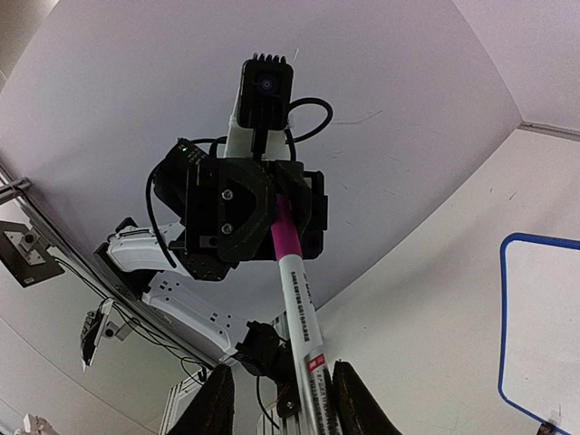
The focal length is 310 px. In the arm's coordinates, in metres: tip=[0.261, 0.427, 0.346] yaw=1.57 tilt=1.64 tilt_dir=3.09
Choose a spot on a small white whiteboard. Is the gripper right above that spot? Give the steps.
Small white whiteboard: at (540, 266)
Going straight down, the gripper lands: below the picture
Offset right in the picture ≈ 0.138 m
Offset up in the picture ≈ 0.095 m
Picture right, in the arm's axes = (cos(yaw), sin(yaw)) = (cos(1.57), sin(1.57)) = (0.001, 1.000)
Picture up, in the arm's axes = (-sin(yaw), cos(yaw)) = (-1.000, 0.001)
Move = offset right · picture right + offset up · picture up = 0.138 · (0.001, 1.000) + 0.095 · (-1.000, 0.001) = (-0.095, 0.138) m
Target = tip + move = (0.261, 0.427) + (-0.095, 0.138) = (0.166, 0.565) m
Distance to move = √((-0.095)² + 0.138²) = 0.168 m
Lined up (within 0.02 m)? 0.168 ≥ 0.02, so no
